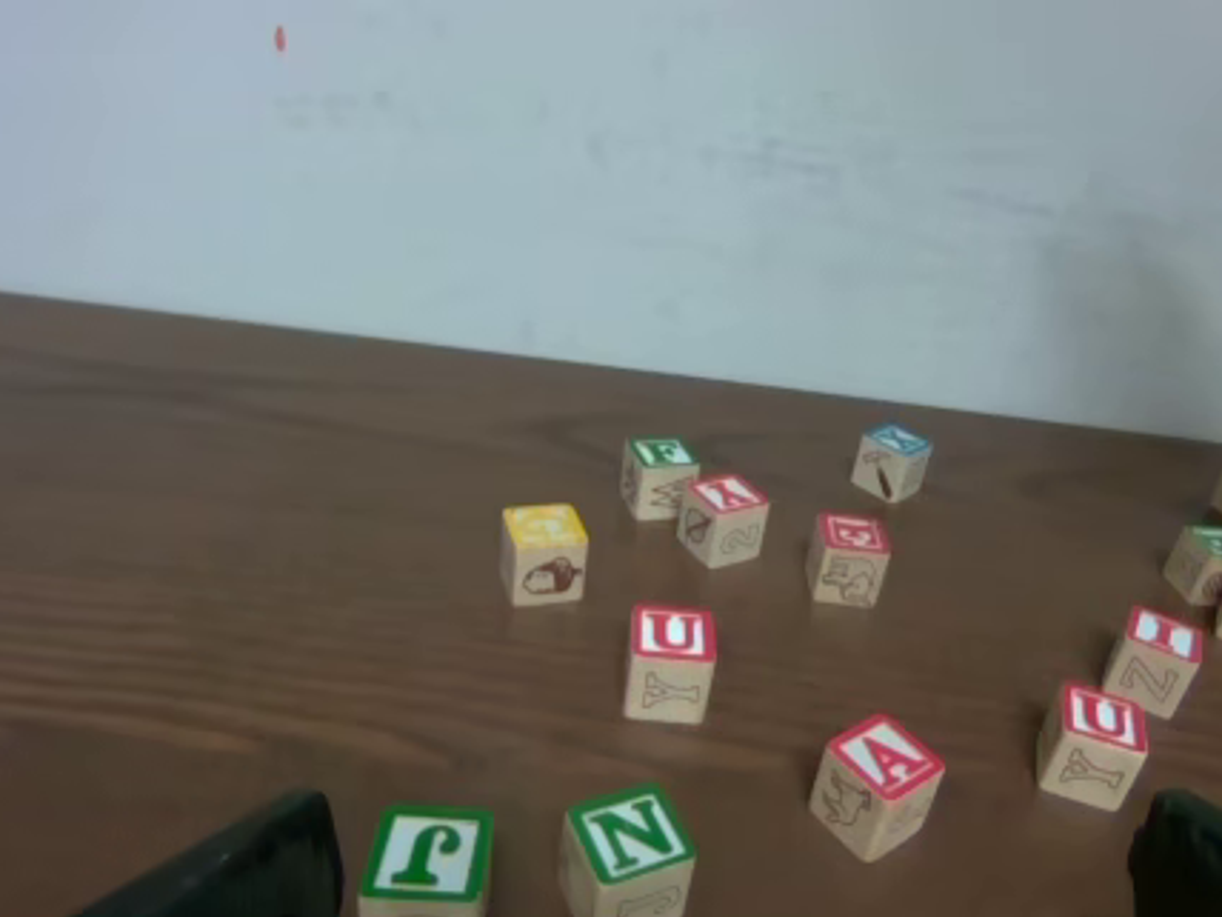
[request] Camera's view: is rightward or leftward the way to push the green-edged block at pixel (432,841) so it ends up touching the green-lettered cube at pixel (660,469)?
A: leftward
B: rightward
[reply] B
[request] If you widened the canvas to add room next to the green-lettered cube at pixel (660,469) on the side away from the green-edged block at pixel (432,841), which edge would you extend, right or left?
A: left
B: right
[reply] B
